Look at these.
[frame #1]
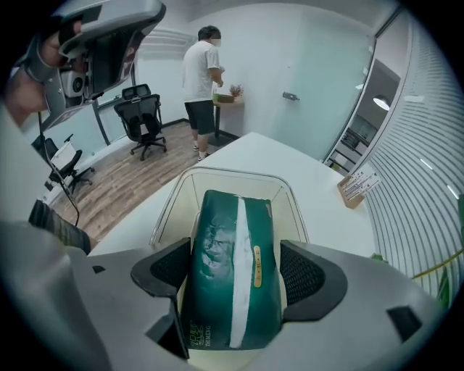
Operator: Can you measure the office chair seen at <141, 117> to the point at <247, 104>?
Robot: 1.61 m
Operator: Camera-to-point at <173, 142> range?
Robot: 1.87 m
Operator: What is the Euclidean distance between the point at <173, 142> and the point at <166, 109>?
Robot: 1.07 m
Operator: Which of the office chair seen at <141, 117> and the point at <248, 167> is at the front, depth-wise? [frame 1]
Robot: The point at <248, 167>
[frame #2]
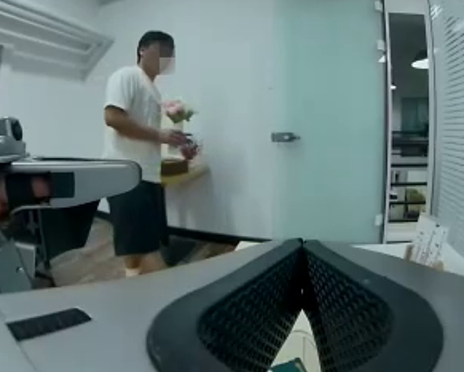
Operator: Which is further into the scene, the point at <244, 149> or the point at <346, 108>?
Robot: The point at <244, 149>
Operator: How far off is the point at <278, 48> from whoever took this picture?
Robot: 1.75 m
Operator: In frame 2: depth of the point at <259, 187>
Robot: 2.12 m
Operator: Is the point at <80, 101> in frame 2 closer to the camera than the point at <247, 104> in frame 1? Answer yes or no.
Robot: No
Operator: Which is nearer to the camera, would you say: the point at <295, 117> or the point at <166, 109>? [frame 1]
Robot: The point at <295, 117>
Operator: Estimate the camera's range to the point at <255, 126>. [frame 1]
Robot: 1.77 m
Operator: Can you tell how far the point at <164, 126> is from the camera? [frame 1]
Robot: 2.26 m
